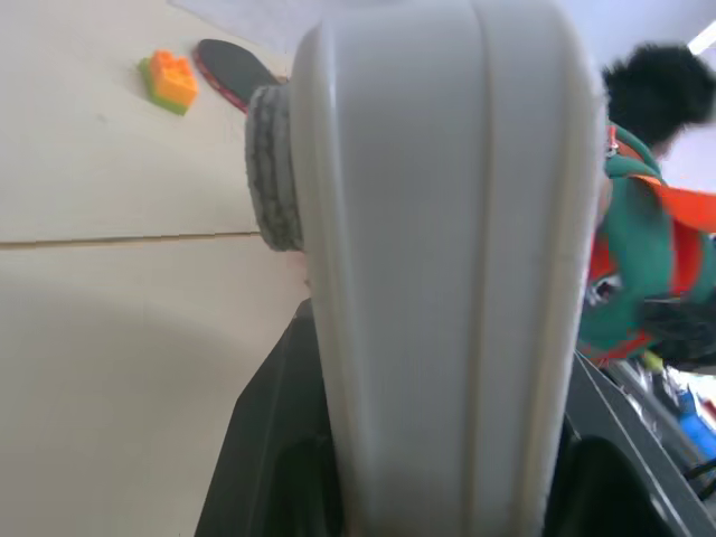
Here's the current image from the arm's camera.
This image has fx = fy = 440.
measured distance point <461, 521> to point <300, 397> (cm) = 2.8
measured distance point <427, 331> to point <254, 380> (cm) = 2.8
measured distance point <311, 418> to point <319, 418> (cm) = 0.1
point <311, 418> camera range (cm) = 5.9
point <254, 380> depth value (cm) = 6.7
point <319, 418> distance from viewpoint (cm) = 5.9
